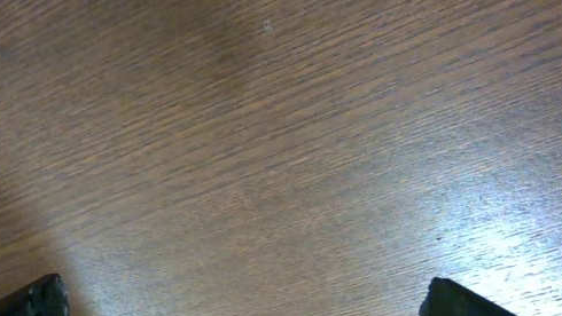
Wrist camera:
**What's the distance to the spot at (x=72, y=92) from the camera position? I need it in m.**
Around 0.16 metres

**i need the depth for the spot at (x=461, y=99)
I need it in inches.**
Around 6 inches

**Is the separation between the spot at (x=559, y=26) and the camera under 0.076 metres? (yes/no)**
No

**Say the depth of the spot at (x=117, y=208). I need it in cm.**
Around 18 centimetres

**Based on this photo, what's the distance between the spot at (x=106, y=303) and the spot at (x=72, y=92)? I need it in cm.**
Around 12 centimetres

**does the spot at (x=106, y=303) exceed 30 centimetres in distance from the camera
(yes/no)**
No

